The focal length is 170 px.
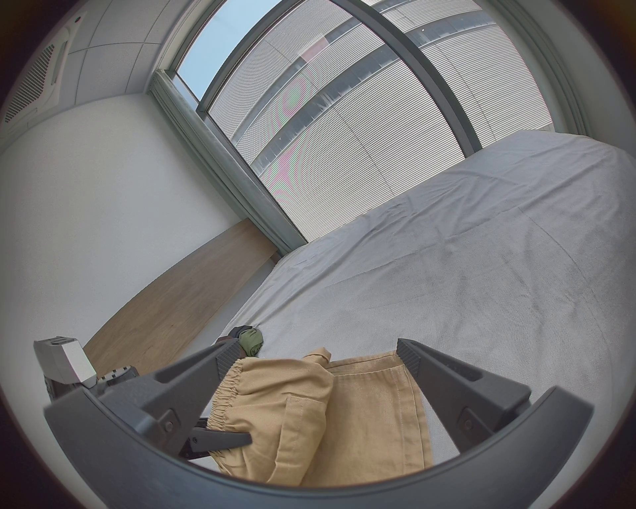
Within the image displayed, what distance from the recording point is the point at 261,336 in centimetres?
54.7

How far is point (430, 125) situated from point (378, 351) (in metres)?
1.222

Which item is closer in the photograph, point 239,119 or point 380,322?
point 380,322

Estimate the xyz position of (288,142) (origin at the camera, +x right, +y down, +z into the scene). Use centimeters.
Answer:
(-21.0, -82.0, 111.6)

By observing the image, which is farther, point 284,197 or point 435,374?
point 284,197

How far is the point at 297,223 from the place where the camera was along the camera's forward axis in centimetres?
142.9

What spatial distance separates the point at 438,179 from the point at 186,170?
6.014 ft

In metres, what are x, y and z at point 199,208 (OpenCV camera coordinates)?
(-0.934, -0.363, 1.180)

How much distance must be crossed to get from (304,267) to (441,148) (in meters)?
1.103

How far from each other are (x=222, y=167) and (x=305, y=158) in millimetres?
676

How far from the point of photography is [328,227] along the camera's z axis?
4.443ft

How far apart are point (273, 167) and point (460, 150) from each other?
4.379 ft

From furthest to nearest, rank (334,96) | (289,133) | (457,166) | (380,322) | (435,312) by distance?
(289,133) → (334,96) → (457,166) → (380,322) → (435,312)

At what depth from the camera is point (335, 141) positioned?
1.013 metres

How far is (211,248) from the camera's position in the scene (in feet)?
3.523

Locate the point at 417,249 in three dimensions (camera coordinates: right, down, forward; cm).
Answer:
(26.3, -1.4, 41.2)

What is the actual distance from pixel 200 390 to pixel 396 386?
0.768 ft

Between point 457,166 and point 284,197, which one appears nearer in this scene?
point 457,166

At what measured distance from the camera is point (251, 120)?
3.624ft

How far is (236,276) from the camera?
112.7cm

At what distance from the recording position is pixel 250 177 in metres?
1.283

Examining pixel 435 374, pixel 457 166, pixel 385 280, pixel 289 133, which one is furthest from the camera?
pixel 289 133

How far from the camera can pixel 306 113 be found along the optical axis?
966mm
